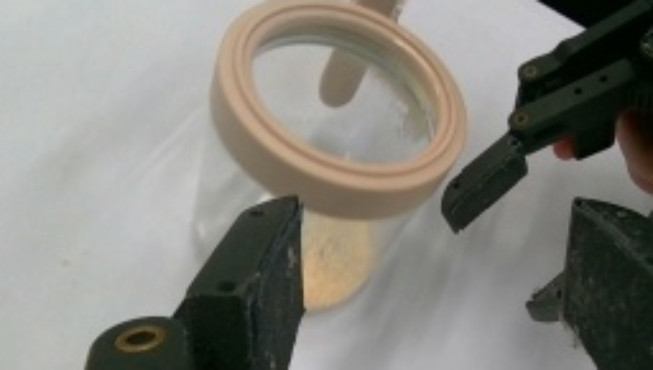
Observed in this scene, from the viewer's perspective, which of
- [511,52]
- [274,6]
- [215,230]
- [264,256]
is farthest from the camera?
[511,52]

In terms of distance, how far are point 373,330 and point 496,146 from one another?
0.091m

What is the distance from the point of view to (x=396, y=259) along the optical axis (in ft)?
0.830

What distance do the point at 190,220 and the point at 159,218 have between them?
0.039ft

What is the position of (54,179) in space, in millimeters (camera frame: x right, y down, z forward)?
(-107, -1, 231)

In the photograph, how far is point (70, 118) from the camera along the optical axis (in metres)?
0.249

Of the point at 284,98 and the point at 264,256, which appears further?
the point at 284,98

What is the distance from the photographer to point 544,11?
1.343 feet

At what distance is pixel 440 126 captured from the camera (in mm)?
178

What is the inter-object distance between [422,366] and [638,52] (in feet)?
0.487

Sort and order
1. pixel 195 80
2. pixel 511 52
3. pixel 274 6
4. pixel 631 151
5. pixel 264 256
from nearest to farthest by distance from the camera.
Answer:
1. pixel 264 256
2. pixel 274 6
3. pixel 631 151
4. pixel 195 80
5. pixel 511 52

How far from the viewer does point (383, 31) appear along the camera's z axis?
194 mm

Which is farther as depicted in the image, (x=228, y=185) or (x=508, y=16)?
(x=508, y=16)

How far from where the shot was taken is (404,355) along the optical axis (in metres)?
0.226

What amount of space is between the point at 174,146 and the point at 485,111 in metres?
0.181

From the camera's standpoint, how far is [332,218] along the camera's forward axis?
0.533 feet

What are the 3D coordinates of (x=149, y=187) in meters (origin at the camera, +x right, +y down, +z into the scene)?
(-0.073, 0.002, 0.240)

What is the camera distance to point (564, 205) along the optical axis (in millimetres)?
305

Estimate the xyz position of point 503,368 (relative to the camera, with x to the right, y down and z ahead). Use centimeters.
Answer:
(7.9, 8.2, 23.5)

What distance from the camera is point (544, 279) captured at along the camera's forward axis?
10.64 inches

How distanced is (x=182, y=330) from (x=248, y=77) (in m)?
0.104

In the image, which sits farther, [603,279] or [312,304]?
[312,304]

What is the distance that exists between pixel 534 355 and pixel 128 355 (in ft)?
0.724
